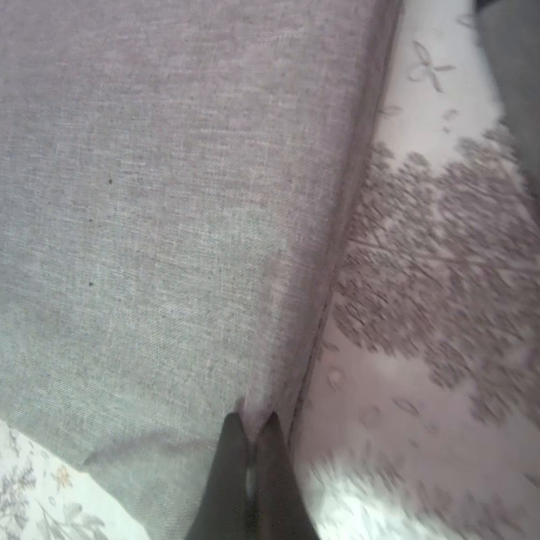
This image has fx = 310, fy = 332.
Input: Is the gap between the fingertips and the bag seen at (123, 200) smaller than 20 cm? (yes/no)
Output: Yes.
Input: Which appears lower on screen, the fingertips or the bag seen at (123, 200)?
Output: The fingertips.
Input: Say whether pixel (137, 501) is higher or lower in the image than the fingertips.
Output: Lower.
